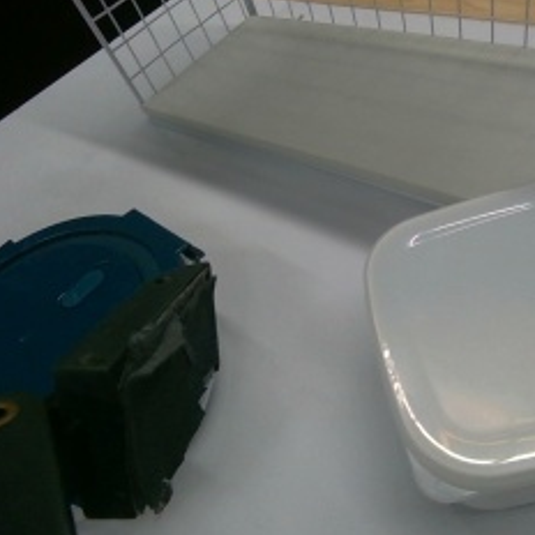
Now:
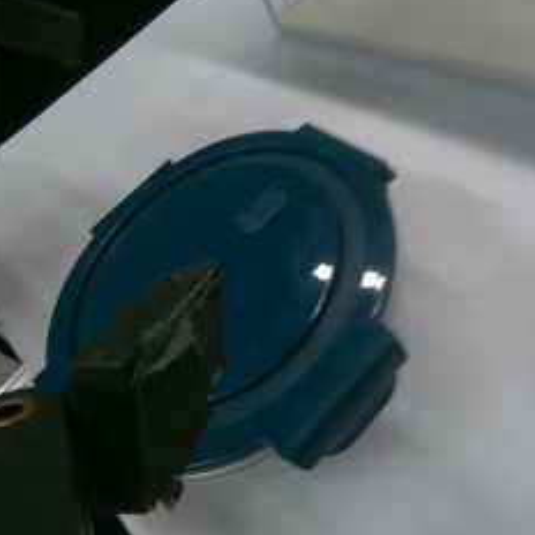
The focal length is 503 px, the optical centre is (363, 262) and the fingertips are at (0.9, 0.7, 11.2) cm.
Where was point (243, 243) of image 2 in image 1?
[63, 316]
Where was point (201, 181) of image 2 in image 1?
[33, 260]
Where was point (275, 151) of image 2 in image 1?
[102, 233]
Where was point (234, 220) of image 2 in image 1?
[56, 295]
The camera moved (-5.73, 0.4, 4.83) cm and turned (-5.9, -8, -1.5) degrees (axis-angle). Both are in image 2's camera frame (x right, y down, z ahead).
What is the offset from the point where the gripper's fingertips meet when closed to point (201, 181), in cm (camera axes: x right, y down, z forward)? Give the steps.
Same point in image 1: (33, 260)
Lens distortion: small
With the camera's turn undone = (33, 260) rotated by (5.9, 8, 1.5) degrees = (125, 203)
Shift in x = 125 - 201 = -76 px
Pixels from centre = 125 - 363 = -238 px
Depth = (focal length * move right - pixels from centre * move ahead) / shift = (503 * (-5.73) - (-238) * 4.83) / (-76) = (-2882.19 - (-1149.54)) / (-76) = -1732.65 / (-76) = 22.8 cm
Right of the camera = (x - centre x) * depth / focal length = (201 - 363) * 22.8 / 503 = -7.3 cm
Down from the camera = (y - centre y) * depth / focal length = (181 - 262) * 22.8 / 503 = -3.7 cm
From the fingertips = (right, down, depth) - fingertips = (-7.3, -3.7, 22.8) - (0.9, 0.7, 11.2) = (-8.2, -4.4, 11.6) cm
Between the fingers? no
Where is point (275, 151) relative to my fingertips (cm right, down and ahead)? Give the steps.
Same point in image 1: (102, 233)
Lens distortion: small
With the camera's turn undone = (102, 233) rotated by (5.9, 8, 1.5) degrees = (185, 178)
Shift in x = 185 - 275 = -90 px
Pixels from centre = 185 - 363 = -178 px
Depth = (focal length * move right - pixels from centre * move ahead) / shift = (503 * (-5.73) - (-178) * 4.83) / (-90) = (-2882.19 - (-859.74)) / (-90) = -2022.45 / (-90) = 22.5 cm
Right of the camera = (x - centre x) * depth / focal length = (275 - 363) * 22.5 / 503 = -3.9 cm
Down from the camera = (y - centre y) * depth / focal length = (151 - 262) * 22.5 / 503 = -5.0 cm
From the fingertips = (right, down, depth) - fingertips = (-3.9, -5.0, 22.5) - (0.9, 0.7, 11.2) = (-4.8, -5.7, 11.3) cm
Between the fingers? no
